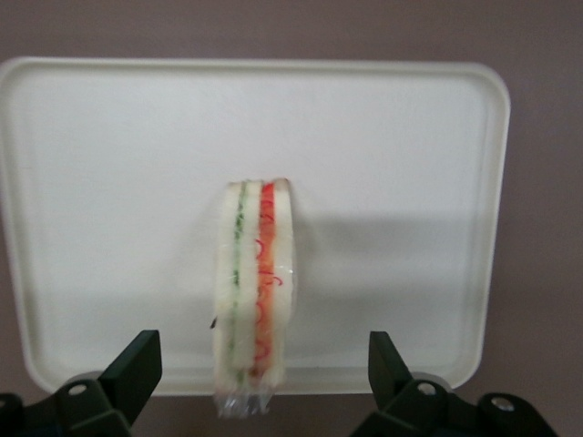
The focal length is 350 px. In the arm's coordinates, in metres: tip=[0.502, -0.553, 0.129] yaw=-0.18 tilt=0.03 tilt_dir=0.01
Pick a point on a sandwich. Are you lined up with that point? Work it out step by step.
Sandwich: at (255, 289)
Where the gripper would land: (271, 294)
Gap right in the picture ~ -0.010 m
Gap up in the picture ~ 0.002 m
Picture right, in the arm's axes = (cos(yaw), sin(yaw)) = (cos(-0.18), sin(-0.18)) = (0.984, -0.179)
Picture up, in the arm's axes = (-sin(yaw), cos(yaw)) = (0.179, 0.984)
Move = gap right * picture right + gap up * picture up = -0.010 * (0.984, -0.179) + 0.002 * (0.179, 0.984) = (-0.009, 0.004) m
New position = tip + move = (0.502, -0.553) + (-0.009, 0.004) = (0.493, -0.549) m
Length of the move = sqrt((-0.009)**2 + 0.004**2) = 0.010 m
Lined up (within 0.02 m)? 0.010 < 0.02, so yes
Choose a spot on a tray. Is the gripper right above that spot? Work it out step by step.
Tray: at (109, 165)
Where the gripper would land: (271, 294)
Gap right in the picture ~ -0.124 m
Gap up in the picture ~ 0.080 m
Picture right, in the arm's axes = (cos(yaw), sin(yaw)) = (cos(-0.18), sin(-0.18)) = (0.984, -0.179)
Picture up, in the arm's axes = (-sin(yaw), cos(yaw)) = (0.179, 0.984)
Move = gap right * picture right + gap up * picture up = -0.124 * (0.984, -0.179) + 0.080 * (0.179, 0.984) = (-0.108, 0.101) m
New position = tip + move = (0.502, -0.553) + (-0.108, 0.101) = (0.394, -0.452) m
Length of the move = sqrt((-0.108)**2 + 0.101**2) = 0.148 m
Lined up (within 0.02 m)? 0.148 >= 0.02, so no
